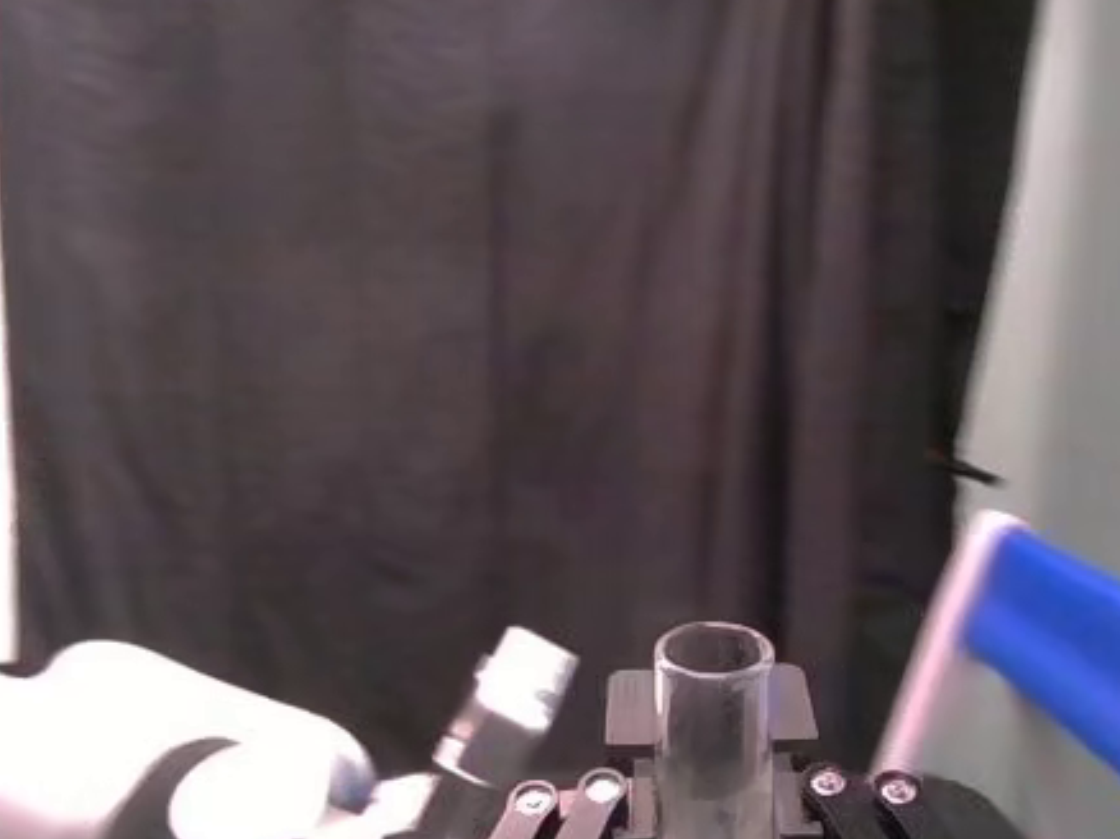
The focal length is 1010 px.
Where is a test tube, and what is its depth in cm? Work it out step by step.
Position in the image: (701, 753)
Endpoints: (658, 763), (770, 763)
Apparent size = 770 − 658 = 112 px
True size ≈ 1.7 cm
Depth = focal length × true size / apparent size = 1010 × 1.7 / 112 = 15.3 cm
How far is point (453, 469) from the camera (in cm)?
128.4
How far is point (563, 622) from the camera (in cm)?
128.2
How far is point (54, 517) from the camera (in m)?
1.342
